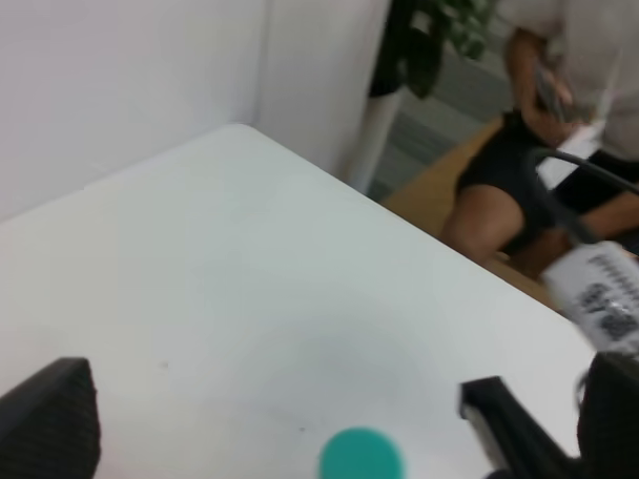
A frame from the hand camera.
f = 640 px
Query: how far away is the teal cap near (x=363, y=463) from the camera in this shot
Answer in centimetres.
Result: 14.4 centimetres
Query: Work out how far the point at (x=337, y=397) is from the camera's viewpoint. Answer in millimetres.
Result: 523 millimetres
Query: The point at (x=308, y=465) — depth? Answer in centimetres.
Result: 47.1 centimetres
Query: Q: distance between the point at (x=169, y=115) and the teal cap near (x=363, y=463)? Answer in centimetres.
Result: 61.4 centimetres
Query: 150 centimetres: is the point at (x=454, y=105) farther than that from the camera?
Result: Yes
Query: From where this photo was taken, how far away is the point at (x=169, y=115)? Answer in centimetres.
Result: 70.2 centimetres
